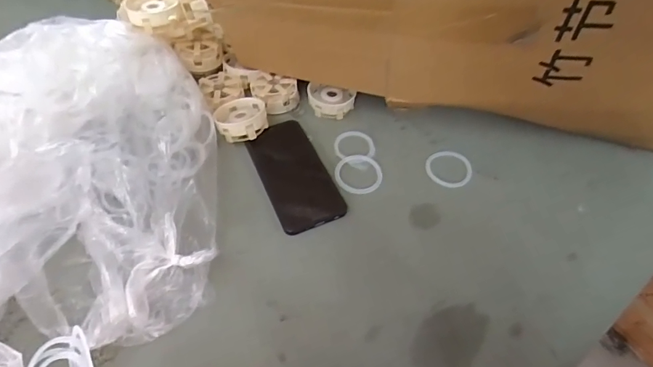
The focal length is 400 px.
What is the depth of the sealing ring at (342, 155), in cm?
53.7
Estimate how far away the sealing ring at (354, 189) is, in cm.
50.8
